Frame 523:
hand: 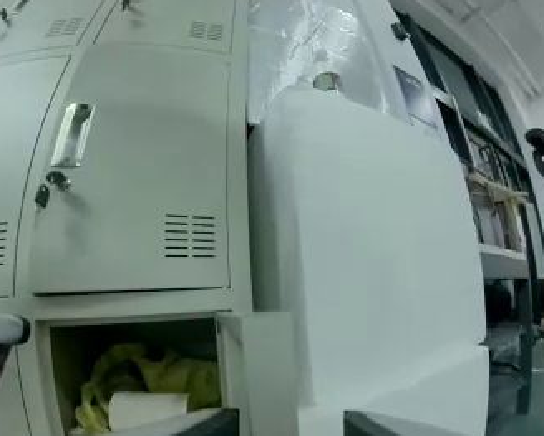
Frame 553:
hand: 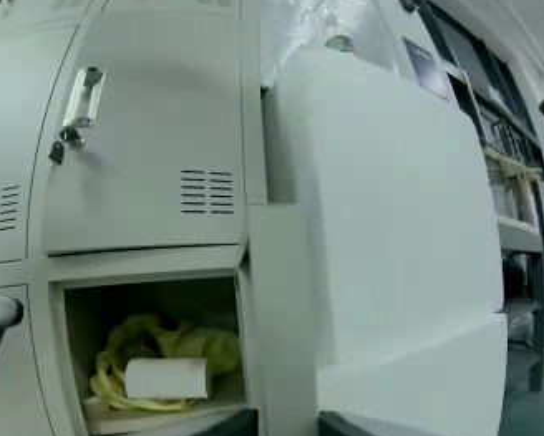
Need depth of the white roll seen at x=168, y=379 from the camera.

About 31 cm

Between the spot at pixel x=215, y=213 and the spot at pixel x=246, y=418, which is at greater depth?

The spot at pixel x=215, y=213

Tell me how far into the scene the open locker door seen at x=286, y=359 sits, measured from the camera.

About 9 cm

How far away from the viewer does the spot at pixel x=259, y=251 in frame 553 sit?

About 10 cm

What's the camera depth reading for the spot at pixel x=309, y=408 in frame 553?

About 8 cm

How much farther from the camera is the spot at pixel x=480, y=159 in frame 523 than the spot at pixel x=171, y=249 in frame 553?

228 cm

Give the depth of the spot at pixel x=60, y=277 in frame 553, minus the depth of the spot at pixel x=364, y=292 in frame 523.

-8 cm

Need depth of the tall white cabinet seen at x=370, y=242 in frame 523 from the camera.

About 37 cm

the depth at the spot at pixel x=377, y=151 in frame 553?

About 38 cm

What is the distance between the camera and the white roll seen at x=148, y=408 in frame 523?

About 29 cm

